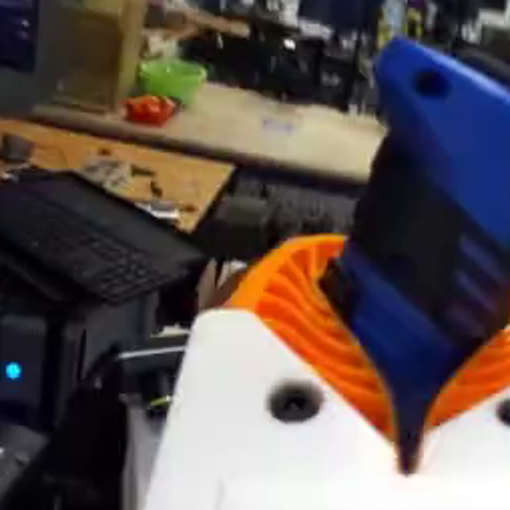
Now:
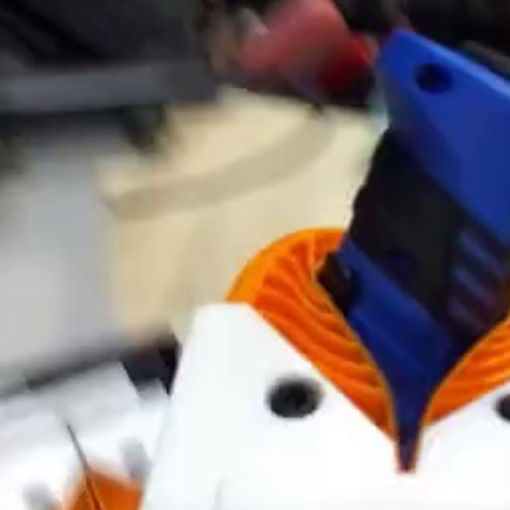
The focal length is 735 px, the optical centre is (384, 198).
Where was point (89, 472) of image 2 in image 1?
out of view
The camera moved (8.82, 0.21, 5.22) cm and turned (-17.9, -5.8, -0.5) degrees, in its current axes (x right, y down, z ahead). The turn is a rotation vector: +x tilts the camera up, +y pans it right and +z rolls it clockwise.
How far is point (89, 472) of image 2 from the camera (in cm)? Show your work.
In image 1: out of view, so can't triangulate
Depth by eye ≈ 28.6 cm
